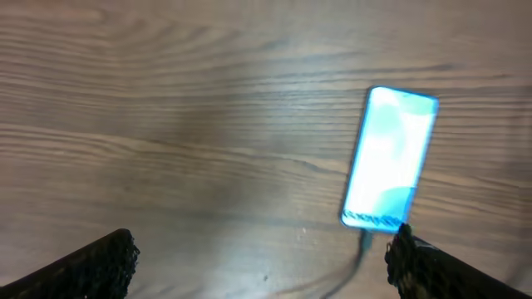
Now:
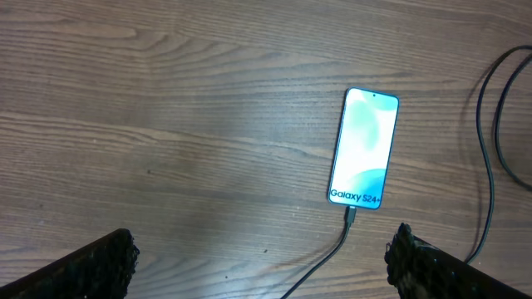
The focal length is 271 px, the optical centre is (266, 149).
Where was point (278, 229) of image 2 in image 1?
[280, 254]
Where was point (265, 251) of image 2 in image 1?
[265, 278]
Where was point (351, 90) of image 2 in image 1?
[376, 89]
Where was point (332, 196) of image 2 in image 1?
[346, 218]
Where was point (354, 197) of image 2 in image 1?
[372, 219]
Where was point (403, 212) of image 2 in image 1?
[431, 235]
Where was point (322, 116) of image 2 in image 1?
[337, 122]
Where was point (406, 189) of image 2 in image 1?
[436, 209]
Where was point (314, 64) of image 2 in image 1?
[331, 55]
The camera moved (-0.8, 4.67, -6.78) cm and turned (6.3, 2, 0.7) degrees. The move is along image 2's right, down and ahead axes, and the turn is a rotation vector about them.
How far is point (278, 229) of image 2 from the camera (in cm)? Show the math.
In image 1: (280, 254)
Lens distortion: small
With the camera's turn undone = (280, 254) rotated by (-6.3, -2, -0.7) degrees = (273, 290)
Parallax in y = 290 − 229 = 61 px
Pixels from centre = 290 − 149 = 141 px
Depth = (focal length × move down − pixels from centre × move ahead) / parallax = (271 × 4.67 − 141 × (-6.78)) / 61 = (1265.57 − (-955.98)) / 61 = 2221.55 / 61 = 36.4 cm
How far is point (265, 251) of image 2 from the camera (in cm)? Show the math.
In image 1: (265, 278)
Lens distortion: small
With the camera's turn undone = (265, 278) rotated by (-6.3, -2, -0.7) degrees = (257, 317)
Parallax in y = 317 − 251 = 66 px
Pixels from centre = 317 − 149 = 168 px
Depth = (focal length × move down − pixels from centre × move ahead) / parallax = (271 × 4.67 − 168 × (-6.78)) / 66 = (1265.57 − (-1139.04)) / 66 = 2404.61 / 66 = 36.4 cm
